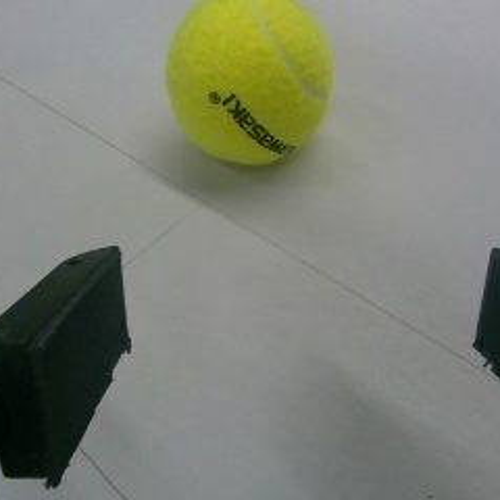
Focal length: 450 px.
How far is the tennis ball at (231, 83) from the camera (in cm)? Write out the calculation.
Physical span ≈ 6.1 cm
Opposite edges: (167, 83), (332, 83)
Span in pixels = 332 − 167 = 165 px
Distance = focal length × physical span ÷ span in pixels = 450 × 6.1 ÷ 165 = 16.6 cm
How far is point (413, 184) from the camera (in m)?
0.191
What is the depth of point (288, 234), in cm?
17.6
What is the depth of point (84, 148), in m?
0.213
